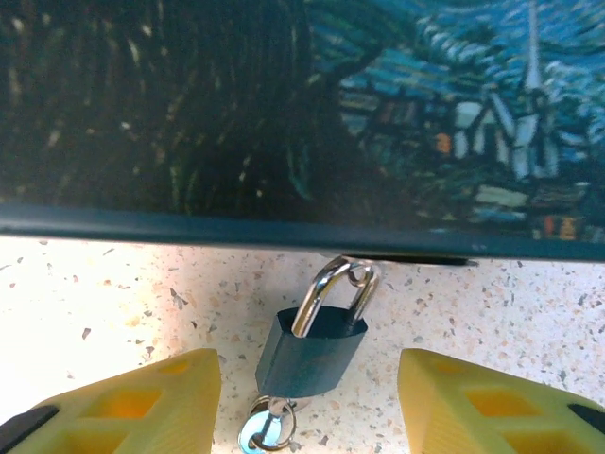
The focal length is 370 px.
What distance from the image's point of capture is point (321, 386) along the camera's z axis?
0.336 ft

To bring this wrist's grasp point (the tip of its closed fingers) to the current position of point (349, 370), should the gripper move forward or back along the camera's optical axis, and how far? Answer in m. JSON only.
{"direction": "forward", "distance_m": 0.030}

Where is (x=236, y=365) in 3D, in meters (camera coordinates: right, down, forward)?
(-0.021, 0.041, 0.113)

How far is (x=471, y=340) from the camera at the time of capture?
13.6 centimetres

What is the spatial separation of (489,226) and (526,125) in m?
0.017

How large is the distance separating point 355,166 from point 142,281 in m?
0.082

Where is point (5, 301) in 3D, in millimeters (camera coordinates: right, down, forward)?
(-80, 19, 98)

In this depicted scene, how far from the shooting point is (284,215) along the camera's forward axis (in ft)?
0.158

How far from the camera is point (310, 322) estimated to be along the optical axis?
96 millimetres

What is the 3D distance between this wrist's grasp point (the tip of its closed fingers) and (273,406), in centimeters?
3.1

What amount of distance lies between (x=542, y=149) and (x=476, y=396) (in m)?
0.048

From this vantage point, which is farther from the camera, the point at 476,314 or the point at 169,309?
the point at 476,314

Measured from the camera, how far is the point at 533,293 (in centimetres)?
14.5

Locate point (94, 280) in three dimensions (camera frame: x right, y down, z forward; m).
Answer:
(-0.060, 0.014, 0.104)

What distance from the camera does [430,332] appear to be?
0.132 meters

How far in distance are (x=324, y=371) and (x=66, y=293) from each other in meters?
0.075

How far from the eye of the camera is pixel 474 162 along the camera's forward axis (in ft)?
0.180

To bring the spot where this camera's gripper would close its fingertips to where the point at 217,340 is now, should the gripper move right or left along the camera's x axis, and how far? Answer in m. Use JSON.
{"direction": "left", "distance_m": 0.028}

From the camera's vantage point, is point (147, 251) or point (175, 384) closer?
point (175, 384)

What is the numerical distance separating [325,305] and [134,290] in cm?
5.9

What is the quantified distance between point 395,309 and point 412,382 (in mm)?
46

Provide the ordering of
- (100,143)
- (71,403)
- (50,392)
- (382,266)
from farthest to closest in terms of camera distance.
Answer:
(382,266) → (50,392) → (71,403) → (100,143)

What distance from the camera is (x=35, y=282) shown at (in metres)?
0.101

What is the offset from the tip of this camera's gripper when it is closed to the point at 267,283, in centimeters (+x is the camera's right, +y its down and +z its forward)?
(-1.3, -1.8, 2.4)

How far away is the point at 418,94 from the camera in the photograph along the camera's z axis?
5.3cm

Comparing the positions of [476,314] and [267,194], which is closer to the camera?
[267,194]

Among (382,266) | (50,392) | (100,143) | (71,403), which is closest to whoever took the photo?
(100,143)
